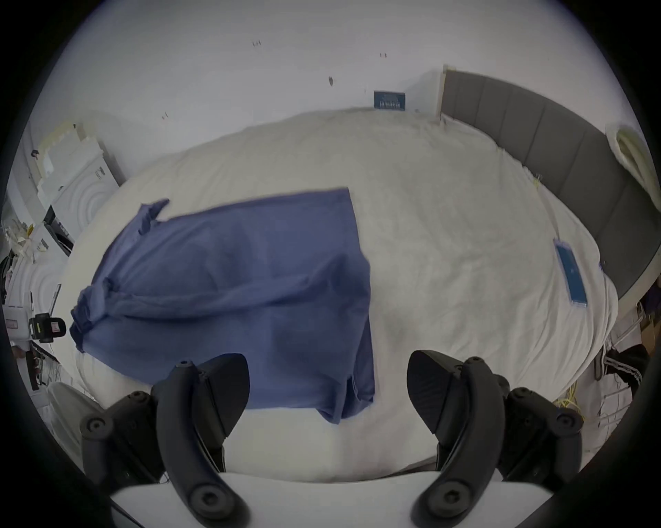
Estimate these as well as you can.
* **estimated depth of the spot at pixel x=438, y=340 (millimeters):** 181
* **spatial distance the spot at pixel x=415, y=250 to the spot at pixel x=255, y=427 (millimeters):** 286
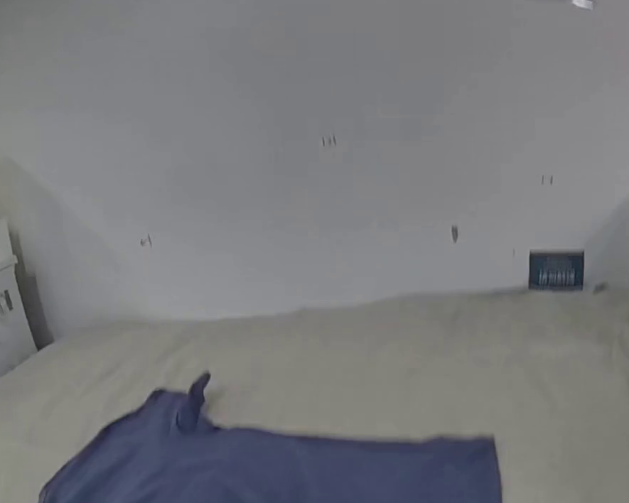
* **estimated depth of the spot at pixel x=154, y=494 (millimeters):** 455
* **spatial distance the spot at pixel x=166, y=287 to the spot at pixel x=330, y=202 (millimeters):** 614
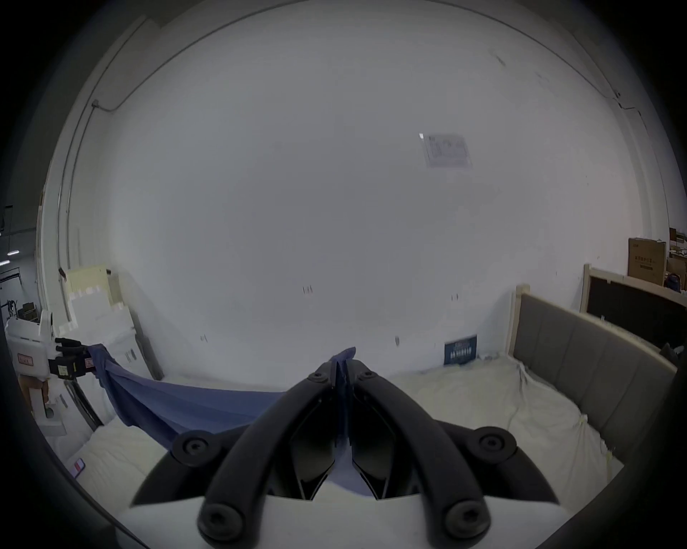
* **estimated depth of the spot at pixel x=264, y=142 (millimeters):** 723
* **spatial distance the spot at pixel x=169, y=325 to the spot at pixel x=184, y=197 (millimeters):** 749
